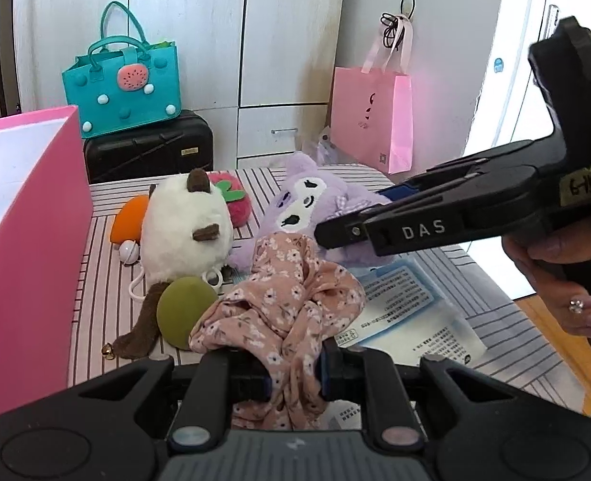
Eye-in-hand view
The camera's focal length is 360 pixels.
The point at (181, 28) is how far from the camera (millimeters)? No need to be exact. Tell me briefly.
Its depth is about 883 millimeters.

camera to the point at (331, 203) distance pls
I need it in millimeters. No need to be exact. Tell me briefly.
Its depth is about 244 millimeters.

How far is the point at (438, 195) located from the point at (495, 249) (millimeters)? No need to be exact. Tell me briefly.
My estimate is 991 millimeters.

distance the point at (181, 28) and the point at (378, 385)
I need it in millimeters. No need to be exact. Tell me briefly.
Best guess: 1099 millimeters.

Give me the depth of the point at (438, 195). I need it in millimeters. No need to be exact. Tell me briefly.
Estimated at 160 millimeters.

Determine whether the point at (378, 385) is positioned farther from the camera than the point at (242, 8).
No

Range to the point at (495, 249) (millimeters)? No need to be exact. Tell me briefly.
Depth: 984 millimeters.

